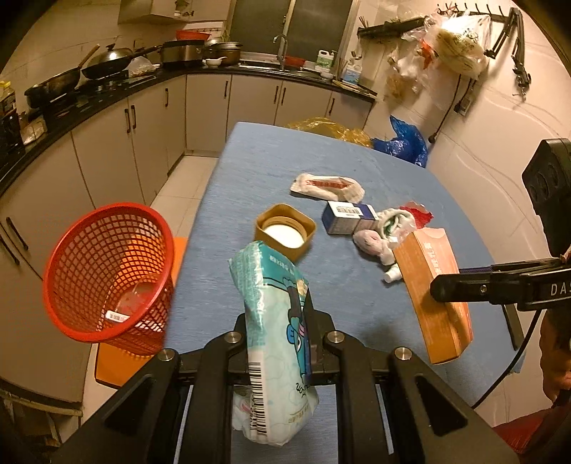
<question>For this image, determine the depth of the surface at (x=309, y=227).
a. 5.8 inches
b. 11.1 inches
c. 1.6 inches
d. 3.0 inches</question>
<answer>b</answer>
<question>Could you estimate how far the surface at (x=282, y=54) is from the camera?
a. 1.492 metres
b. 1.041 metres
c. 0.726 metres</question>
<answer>a</answer>
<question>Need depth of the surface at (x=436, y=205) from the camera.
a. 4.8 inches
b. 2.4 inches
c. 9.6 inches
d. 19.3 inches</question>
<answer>d</answer>
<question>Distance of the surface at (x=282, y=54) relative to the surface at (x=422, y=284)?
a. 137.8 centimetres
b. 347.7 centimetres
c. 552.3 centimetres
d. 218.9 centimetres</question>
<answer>d</answer>
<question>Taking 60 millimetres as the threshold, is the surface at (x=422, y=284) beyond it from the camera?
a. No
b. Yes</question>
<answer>b</answer>
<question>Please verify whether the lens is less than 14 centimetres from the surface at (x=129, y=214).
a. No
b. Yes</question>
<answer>a</answer>
